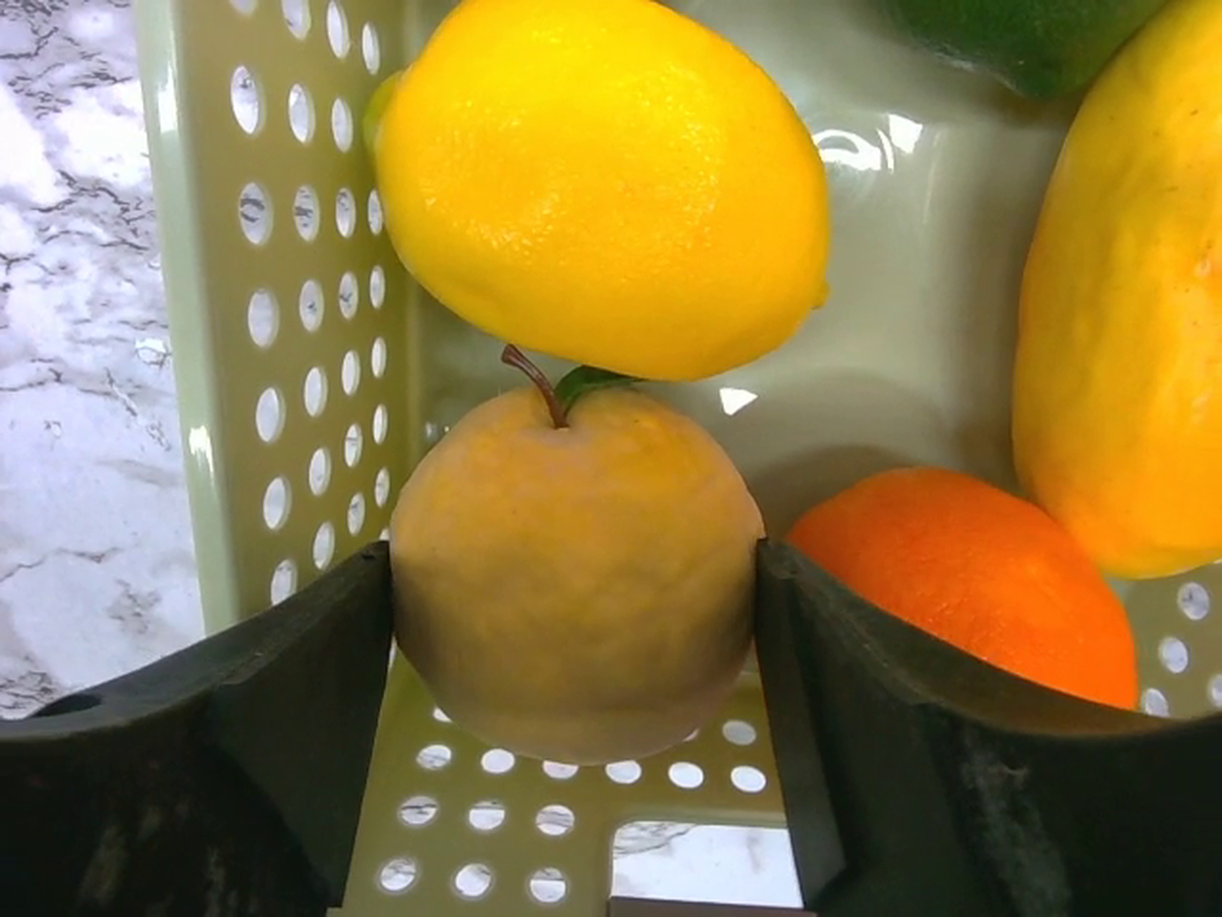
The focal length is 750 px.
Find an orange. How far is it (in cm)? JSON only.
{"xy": [955, 574], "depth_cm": 13.0}
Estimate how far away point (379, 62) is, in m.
0.142
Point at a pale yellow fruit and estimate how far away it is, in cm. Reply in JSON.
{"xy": [573, 574], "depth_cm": 11.7}
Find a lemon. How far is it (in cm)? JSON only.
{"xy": [602, 182], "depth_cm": 10.9}
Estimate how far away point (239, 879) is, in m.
0.083
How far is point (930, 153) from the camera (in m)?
0.166
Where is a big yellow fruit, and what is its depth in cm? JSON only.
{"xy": [1127, 287], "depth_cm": 12.9}
